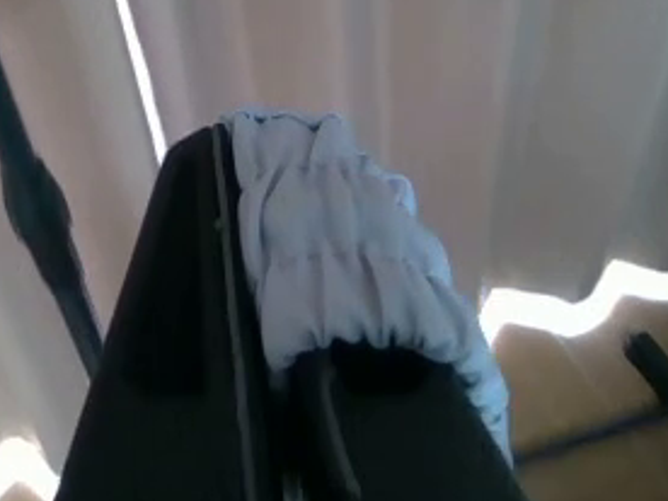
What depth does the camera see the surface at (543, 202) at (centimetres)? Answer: 110.5 centimeters
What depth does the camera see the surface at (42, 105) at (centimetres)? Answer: 71.8 centimeters
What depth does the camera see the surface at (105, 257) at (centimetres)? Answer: 89.1 centimeters
